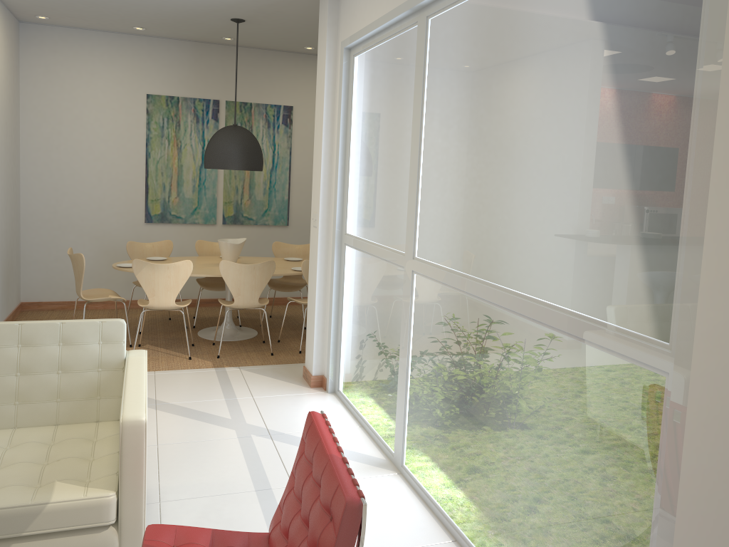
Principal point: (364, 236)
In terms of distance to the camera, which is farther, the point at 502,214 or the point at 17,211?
the point at 17,211

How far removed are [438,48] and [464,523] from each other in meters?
2.36

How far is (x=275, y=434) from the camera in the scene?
13.5ft

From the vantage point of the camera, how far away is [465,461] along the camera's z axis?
2.97 metres

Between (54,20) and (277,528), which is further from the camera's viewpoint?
(54,20)

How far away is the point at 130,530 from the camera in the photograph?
8.18 feet

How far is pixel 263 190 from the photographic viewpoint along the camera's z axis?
7.88 meters

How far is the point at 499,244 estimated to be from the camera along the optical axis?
2.71 metres

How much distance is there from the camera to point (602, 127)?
6.92 feet

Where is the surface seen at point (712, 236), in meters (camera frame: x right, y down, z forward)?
(0.89, 0.00, 1.62)

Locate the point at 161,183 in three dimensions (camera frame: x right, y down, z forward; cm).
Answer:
(-240, -63, 748)

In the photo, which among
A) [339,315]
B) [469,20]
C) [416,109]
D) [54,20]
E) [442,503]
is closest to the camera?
[469,20]

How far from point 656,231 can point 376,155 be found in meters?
2.49

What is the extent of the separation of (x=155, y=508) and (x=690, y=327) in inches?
106

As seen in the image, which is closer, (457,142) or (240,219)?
(457,142)

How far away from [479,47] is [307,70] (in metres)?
5.31

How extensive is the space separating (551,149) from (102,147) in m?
6.16

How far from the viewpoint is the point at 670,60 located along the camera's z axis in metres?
1.84

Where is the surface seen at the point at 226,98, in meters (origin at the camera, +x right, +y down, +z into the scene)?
(-1.68, -1.67, 7.63)

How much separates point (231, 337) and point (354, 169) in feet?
8.88

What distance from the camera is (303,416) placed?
14.6 ft

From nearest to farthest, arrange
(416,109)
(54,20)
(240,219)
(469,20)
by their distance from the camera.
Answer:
(469,20) → (416,109) → (54,20) → (240,219)

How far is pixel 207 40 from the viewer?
7.38 m
